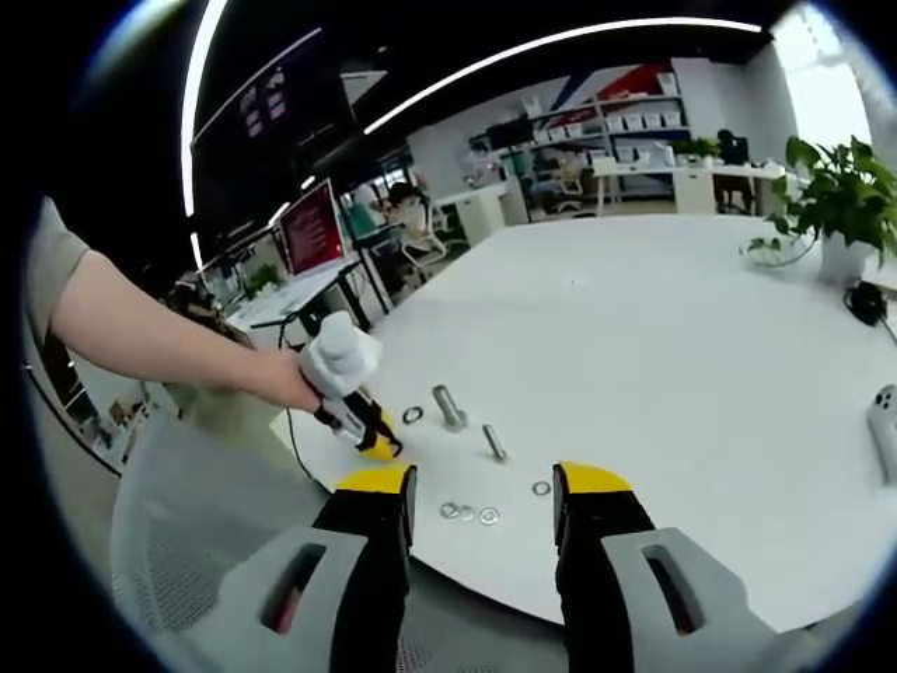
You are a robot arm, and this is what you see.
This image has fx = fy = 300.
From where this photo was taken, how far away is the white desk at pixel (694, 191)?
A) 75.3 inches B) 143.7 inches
A) 75.3 inches
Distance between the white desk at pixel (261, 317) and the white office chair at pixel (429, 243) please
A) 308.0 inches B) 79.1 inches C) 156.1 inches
B) 79.1 inches
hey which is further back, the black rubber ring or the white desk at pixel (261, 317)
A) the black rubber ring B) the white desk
B) the white desk
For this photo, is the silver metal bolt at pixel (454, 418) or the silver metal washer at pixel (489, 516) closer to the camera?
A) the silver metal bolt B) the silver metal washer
B) the silver metal washer
